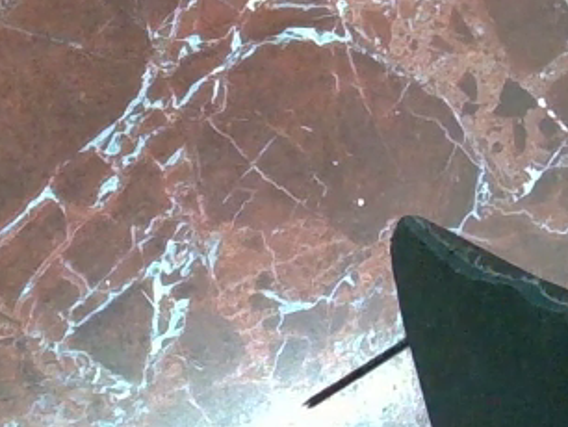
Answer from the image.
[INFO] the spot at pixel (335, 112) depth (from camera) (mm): 384
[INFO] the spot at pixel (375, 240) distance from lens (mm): 391
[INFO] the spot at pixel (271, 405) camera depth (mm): 361
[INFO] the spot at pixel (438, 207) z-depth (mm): 411
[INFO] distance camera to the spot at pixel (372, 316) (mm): 388
